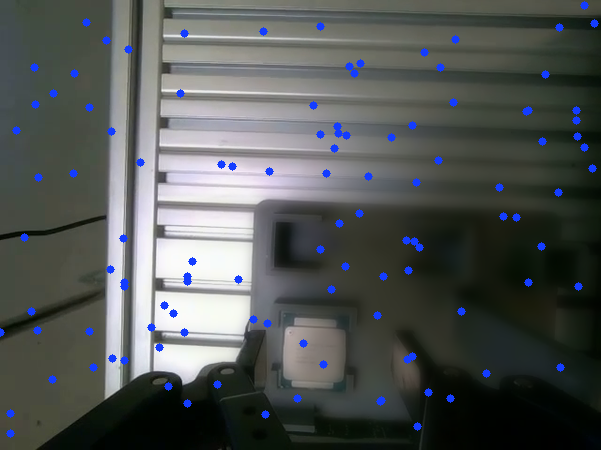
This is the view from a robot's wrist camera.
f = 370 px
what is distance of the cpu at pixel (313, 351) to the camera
25.2 centimeters

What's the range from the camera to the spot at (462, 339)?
24.4 centimeters

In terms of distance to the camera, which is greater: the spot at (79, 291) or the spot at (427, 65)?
the spot at (79, 291)

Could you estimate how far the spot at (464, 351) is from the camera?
26.4 centimeters

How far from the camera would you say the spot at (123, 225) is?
27.2 centimeters

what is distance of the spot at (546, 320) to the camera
26.3 centimeters

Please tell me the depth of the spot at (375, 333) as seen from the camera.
26.5 centimeters

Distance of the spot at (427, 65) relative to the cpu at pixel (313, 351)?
21.8 centimeters

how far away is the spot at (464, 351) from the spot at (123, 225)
26.4 centimeters

